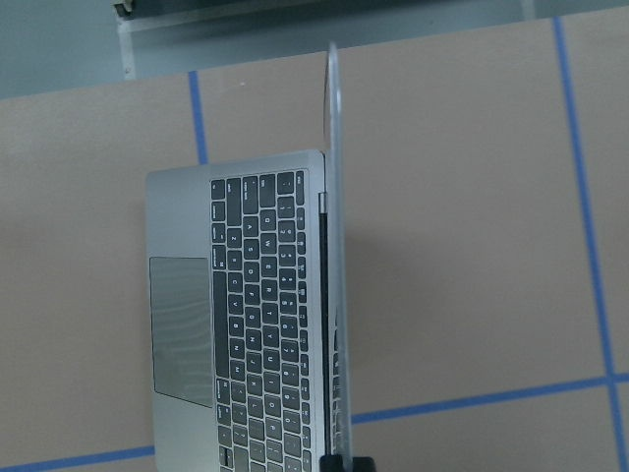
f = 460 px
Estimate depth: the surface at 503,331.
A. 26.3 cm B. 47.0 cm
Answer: B
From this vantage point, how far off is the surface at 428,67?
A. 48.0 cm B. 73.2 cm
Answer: A
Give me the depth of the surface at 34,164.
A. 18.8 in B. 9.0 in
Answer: A
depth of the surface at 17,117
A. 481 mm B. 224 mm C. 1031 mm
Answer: A
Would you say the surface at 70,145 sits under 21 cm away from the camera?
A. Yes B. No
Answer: B
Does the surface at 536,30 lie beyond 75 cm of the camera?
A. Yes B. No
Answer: B
